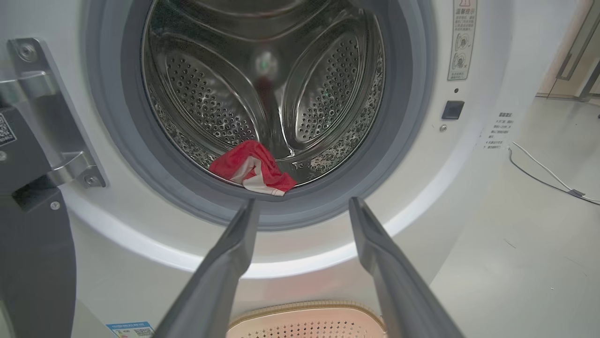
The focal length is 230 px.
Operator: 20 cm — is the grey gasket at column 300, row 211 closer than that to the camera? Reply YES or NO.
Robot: NO
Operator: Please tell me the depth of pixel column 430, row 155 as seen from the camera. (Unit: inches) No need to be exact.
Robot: 10 in from the camera.
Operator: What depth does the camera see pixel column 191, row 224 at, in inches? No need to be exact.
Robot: The camera is 11 in from pixel column 191, row 224.
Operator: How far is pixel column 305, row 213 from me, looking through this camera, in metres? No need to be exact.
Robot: I'd estimate 0.28 m.
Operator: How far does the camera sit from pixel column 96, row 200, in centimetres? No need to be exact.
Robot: About 23 cm.
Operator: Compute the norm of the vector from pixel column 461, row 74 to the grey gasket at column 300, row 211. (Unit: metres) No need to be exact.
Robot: They're about 0.22 m apart.
